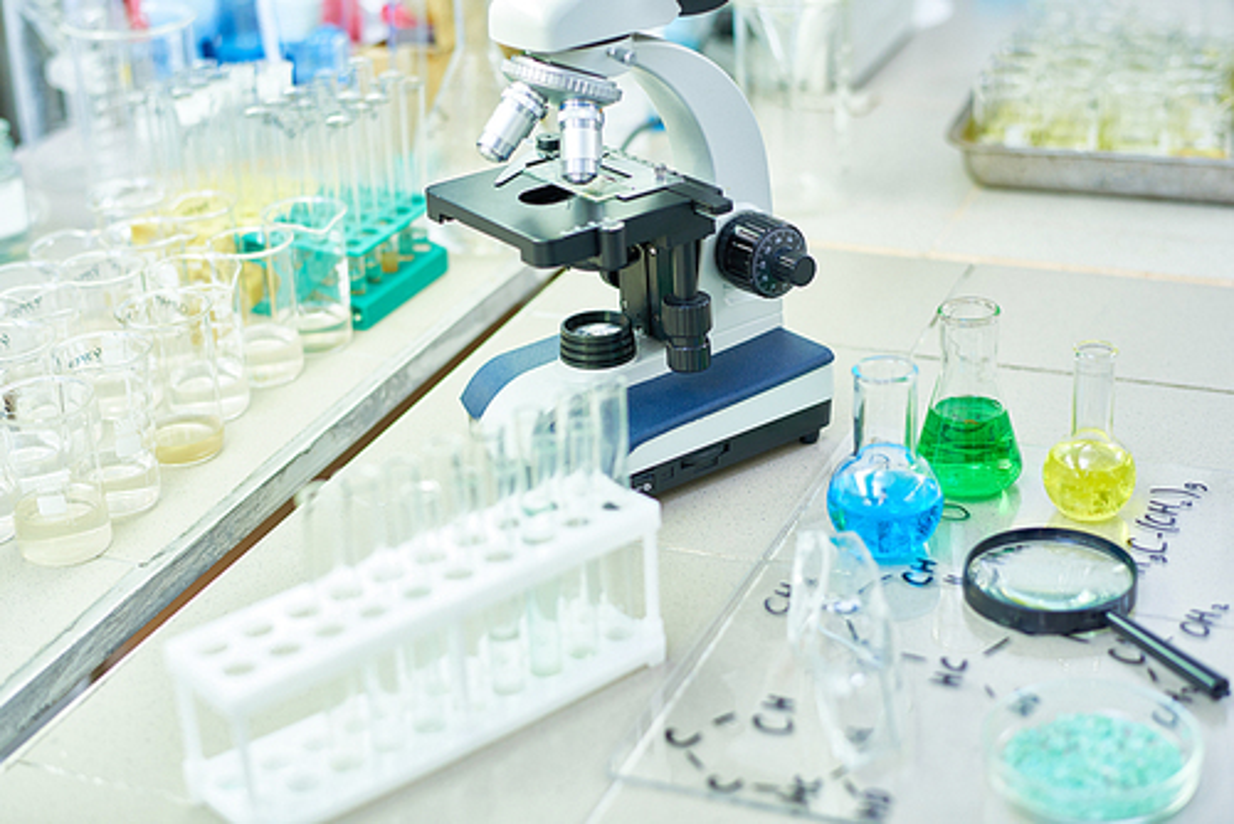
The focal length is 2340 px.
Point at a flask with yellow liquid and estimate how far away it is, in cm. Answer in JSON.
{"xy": [1092, 445], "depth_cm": 107.4}
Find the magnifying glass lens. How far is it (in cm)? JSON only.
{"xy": [1052, 576], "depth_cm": 102.7}
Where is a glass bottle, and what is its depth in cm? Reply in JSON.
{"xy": [971, 408], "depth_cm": 109.1}
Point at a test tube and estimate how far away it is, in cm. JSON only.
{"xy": [329, 615], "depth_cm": 91.8}
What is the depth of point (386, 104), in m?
1.310
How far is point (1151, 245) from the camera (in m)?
1.395
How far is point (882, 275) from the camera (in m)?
1.368
